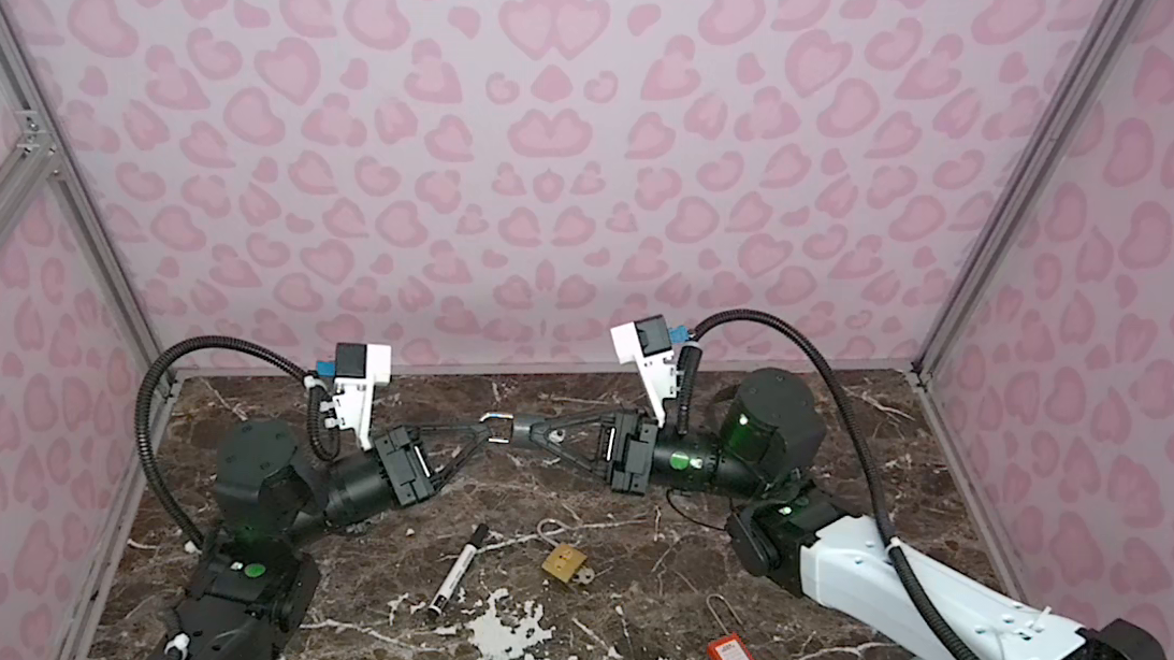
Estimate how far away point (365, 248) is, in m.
1.103
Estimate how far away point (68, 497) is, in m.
1.033
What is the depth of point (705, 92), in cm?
94.8
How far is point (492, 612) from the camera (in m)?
0.970
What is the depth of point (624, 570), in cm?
100.8
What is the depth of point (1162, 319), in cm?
84.1
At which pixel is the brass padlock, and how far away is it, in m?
(565, 561), 1.001 m
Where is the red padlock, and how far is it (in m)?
(730, 656), 0.920 m
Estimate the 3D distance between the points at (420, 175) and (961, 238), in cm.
73.5
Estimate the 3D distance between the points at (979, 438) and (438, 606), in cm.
81.7
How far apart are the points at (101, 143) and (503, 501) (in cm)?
66.7
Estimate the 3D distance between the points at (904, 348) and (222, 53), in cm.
103.9
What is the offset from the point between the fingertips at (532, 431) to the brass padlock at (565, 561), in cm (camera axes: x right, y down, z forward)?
5.2, 15.9, 30.1
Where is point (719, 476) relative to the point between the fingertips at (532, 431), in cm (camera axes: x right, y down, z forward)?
15.4, 3.8, -3.4
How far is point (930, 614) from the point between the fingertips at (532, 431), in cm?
33.4
